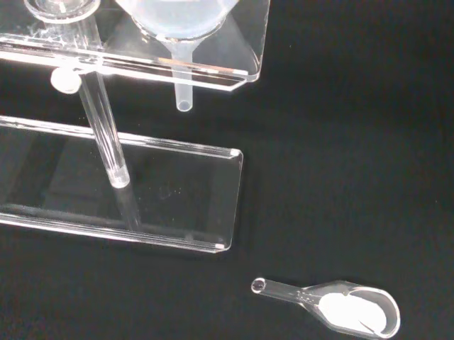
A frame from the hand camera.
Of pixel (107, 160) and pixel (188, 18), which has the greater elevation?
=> pixel (188, 18)
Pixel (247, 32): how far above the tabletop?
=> roughly 18.6cm
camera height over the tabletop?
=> roughly 32.3cm
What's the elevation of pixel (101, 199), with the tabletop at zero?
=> roughly 0.0cm
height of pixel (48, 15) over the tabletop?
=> roughly 18.4cm
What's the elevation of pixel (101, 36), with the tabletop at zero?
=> roughly 18.2cm
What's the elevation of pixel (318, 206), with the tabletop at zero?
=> roughly 0.0cm
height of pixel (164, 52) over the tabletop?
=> roughly 18.2cm
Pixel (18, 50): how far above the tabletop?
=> roughly 18.0cm
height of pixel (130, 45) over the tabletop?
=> roughly 18.2cm
